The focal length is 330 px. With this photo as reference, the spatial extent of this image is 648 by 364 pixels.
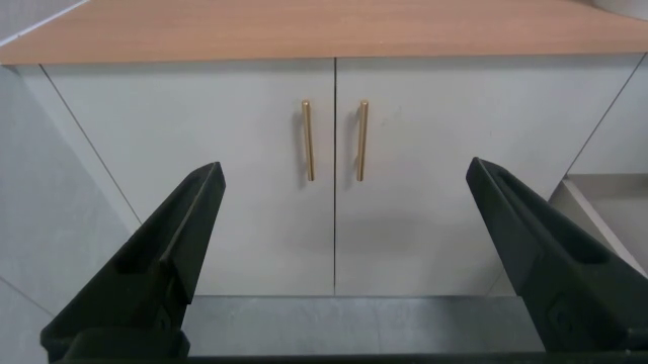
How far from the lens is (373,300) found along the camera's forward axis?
91.9 cm

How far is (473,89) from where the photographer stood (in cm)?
43.2

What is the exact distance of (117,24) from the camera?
0.42 meters

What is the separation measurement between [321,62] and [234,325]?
0.74 m

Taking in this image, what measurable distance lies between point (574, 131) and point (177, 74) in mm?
570

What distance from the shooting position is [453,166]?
0.53 meters

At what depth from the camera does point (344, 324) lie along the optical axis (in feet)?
2.87

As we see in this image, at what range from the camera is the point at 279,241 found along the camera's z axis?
2.178 ft

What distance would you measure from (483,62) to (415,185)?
222mm

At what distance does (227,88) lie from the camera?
427 millimetres

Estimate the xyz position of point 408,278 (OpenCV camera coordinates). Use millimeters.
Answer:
(208, 218, 774)

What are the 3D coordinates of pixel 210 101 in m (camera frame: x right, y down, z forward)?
(-0.148, -0.114, 0.440)

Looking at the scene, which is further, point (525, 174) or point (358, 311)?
point (358, 311)

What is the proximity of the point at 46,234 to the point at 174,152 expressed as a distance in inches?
8.41

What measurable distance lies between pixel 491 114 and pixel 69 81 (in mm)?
567

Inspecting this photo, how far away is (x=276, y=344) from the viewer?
844 millimetres

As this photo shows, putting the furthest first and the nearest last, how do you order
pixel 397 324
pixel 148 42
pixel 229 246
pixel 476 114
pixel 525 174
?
1. pixel 397 324
2. pixel 229 246
3. pixel 525 174
4. pixel 476 114
5. pixel 148 42

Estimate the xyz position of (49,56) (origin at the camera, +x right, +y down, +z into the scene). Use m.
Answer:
(-0.330, -0.159, 0.397)

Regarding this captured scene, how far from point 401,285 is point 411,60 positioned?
0.56 meters

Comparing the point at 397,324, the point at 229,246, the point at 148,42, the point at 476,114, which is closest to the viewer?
the point at 148,42

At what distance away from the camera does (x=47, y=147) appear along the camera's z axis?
0.46 meters

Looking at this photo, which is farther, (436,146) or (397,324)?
(397,324)

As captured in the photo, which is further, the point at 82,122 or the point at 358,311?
the point at 358,311
